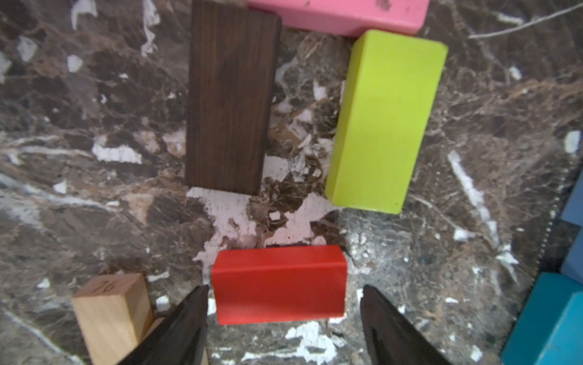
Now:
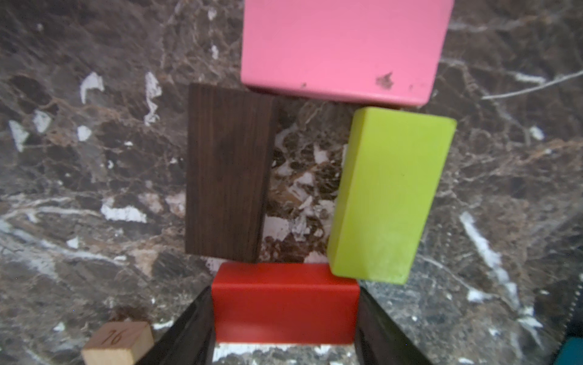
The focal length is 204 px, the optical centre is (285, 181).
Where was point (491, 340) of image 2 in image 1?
[474, 278]
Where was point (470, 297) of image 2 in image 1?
[456, 236]
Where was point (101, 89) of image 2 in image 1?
[94, 15]
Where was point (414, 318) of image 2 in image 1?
[406, 260]
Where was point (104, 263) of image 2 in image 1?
[95, 210]
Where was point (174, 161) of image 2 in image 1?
[172, 95]
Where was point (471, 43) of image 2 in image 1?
out of view
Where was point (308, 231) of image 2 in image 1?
[307, 171]
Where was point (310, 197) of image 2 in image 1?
[309, 135]
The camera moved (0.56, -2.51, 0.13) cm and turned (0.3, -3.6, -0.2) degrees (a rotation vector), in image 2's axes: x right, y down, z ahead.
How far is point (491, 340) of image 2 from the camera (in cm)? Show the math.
Match in image 1: (474, 278)
Lens distortion: small, but non-square pixels can throw off triangulation
Depth ~ 10.5 cm
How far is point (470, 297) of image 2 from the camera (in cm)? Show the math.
Match in image 1: (456, 236)
Lens distortion: small, but non-square pixels can throw off triangulation
Depth ~ 9.9 cm
